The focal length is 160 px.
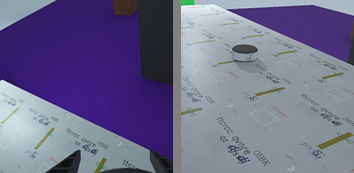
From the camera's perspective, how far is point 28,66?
8.432 feet

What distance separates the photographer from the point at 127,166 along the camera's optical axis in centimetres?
43.0

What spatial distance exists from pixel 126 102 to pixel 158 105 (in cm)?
30.2

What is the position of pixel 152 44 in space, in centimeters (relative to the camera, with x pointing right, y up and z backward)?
(58.6, 37.2, -136.3)

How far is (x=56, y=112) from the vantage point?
0.651m

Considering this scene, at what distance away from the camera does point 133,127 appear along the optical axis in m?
1.331

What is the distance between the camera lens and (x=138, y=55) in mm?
2033

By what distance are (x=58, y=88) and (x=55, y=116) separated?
4.469ft

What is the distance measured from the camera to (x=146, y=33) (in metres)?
1.325

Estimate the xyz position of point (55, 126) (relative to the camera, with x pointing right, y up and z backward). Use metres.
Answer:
(-0.112, -0.148, -0.603)

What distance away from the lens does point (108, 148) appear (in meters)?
0.485

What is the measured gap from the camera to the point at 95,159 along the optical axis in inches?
18.59

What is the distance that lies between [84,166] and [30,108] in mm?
367

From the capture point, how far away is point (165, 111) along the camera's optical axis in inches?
53.13

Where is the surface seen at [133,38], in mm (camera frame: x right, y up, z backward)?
(714, 728, -2355)

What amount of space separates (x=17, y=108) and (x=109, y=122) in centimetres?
89.6
